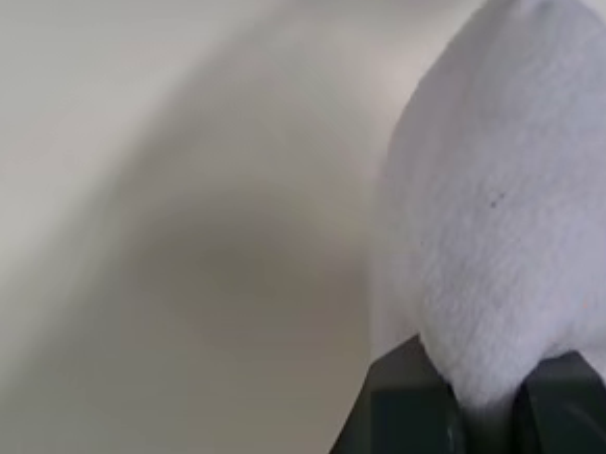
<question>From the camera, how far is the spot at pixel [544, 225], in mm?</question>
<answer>approx. 78 millimeters</answer>
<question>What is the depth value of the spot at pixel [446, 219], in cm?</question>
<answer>approx. 8.1 centimeters</answer>
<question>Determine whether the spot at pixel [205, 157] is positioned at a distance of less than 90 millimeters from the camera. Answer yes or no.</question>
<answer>no</answer>
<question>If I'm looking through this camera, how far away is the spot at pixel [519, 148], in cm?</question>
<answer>approx. 8.3 centimeters</answer>
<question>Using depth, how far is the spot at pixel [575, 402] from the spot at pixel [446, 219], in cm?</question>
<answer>approx. 2.2 centimeters</answer>
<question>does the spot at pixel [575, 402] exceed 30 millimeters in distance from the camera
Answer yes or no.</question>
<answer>yes</answer>
